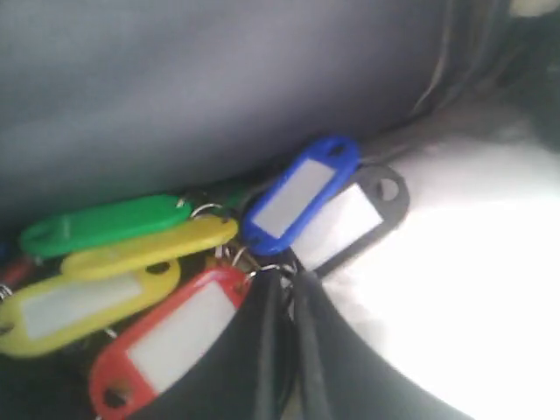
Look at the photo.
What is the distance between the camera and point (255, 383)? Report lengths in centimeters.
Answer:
7 cm.
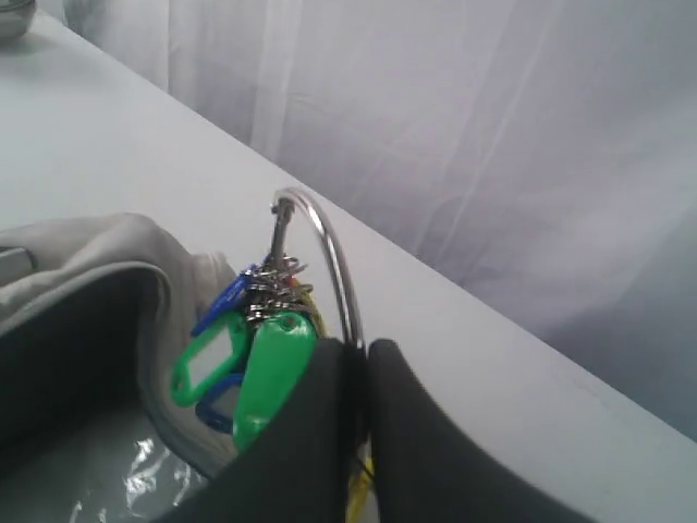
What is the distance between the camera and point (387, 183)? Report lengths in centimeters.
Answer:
77 cm.
